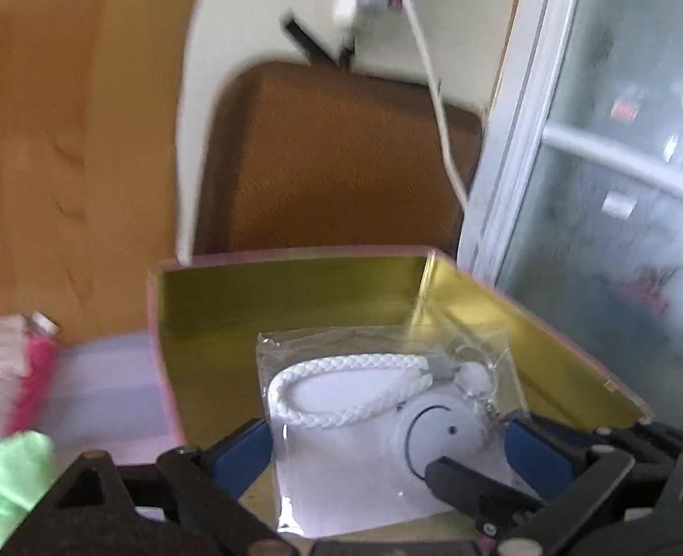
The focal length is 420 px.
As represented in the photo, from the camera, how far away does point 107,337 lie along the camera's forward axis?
0.407m

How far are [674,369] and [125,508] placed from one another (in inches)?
20.75

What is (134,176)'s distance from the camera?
366 mm

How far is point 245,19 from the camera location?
0.347 meters

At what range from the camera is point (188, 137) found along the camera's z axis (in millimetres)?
377

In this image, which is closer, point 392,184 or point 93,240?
point 93,240

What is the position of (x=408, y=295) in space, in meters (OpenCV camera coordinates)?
(0.079, 0.021, 0.495)

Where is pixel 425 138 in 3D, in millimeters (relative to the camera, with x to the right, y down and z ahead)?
(101, -175, 494)

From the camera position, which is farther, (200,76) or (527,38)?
(527,38)

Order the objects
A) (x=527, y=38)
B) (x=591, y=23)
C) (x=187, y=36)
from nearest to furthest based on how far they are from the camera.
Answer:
(x=187, y=36), (x=591, y=23), (x=527, y=38)

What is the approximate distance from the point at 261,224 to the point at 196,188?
0.080 meters

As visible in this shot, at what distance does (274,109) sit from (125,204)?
0.173m

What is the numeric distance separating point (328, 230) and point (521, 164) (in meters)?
0.293

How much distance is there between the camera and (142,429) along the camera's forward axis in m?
0.293

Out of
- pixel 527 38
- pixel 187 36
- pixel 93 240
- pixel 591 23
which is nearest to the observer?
pixel 187 36

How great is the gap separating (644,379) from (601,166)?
0.274 m

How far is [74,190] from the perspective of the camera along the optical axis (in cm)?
33.7

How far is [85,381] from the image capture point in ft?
1.079

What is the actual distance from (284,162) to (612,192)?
390 mm

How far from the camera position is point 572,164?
18.85 inches

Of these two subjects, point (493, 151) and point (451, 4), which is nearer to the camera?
point (451, 4)

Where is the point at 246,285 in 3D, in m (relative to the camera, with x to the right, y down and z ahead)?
(-0.092, 0.006, 0.400)

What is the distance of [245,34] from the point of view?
1.169 feet
